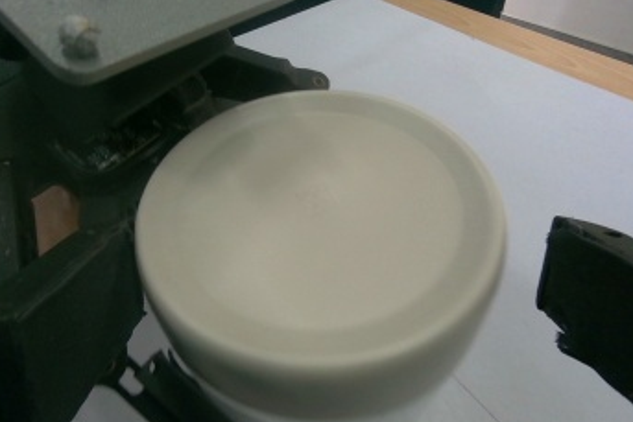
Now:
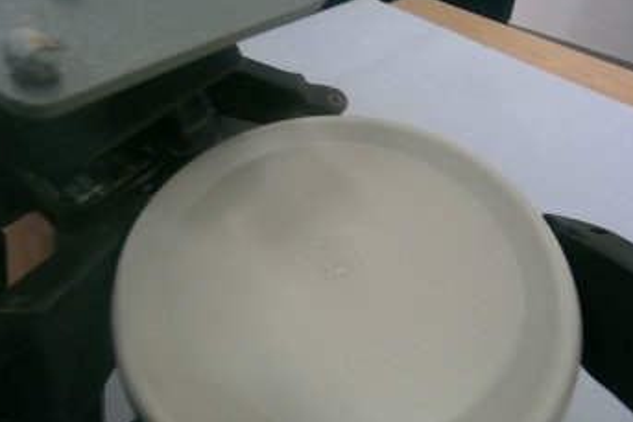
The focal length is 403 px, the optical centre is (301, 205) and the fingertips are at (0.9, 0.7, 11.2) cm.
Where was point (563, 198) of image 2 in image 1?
[541, 179]
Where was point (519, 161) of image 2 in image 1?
[500, 145]
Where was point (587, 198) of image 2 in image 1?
[564, 178]
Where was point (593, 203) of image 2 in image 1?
[569, 183]
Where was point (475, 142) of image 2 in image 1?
[459, 128]
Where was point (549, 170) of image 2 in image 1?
[528, 153]
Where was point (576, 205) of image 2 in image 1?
[553, 186]
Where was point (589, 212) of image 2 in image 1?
[566, 192]
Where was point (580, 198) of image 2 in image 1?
[557, 178]
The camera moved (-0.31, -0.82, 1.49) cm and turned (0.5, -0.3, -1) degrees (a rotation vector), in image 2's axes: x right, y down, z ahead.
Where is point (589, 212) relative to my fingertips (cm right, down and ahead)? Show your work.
Same point in image 1: (566, 192)
Lens distortion: small
Without the rotation = (566, 192) rotated by (-0.5, 0.3, 1) degrees = (569, 200)
Disparity in x = 569 - 589 = -20 px
Pixels from centre = 569 - 301 = 268 px
Depth = (focal length × move right - pixels from centre × move ahead) / disparity = (403 × (-0.31) - 268 × 1.49) / (-20) = (-124.93 - 399.32) / (-20) = -524.25 / (-20) = 26.2 cm
Right of the camera ≈ 18.9 cm
Down from the camera ≈ 0.5 cm
From the fingertips = (right, down, depth) - fingertips = (18.9, 0.5, 26.2) - (0.9, 0.7, 11.2) = (18.0, -0.2, 15.0) cm
Between the fingers? no
